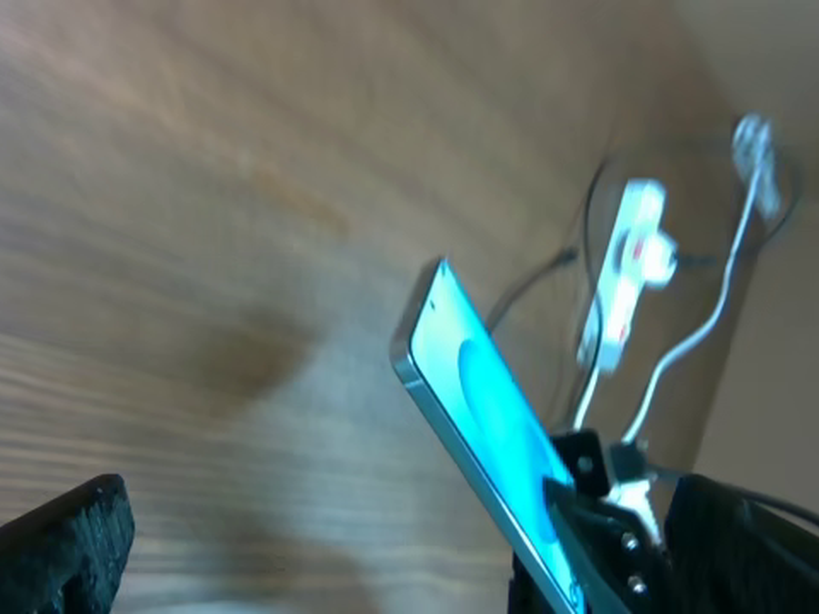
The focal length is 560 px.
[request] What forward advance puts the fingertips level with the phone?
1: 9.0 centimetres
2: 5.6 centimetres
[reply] 1
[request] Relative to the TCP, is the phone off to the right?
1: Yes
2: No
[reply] 1
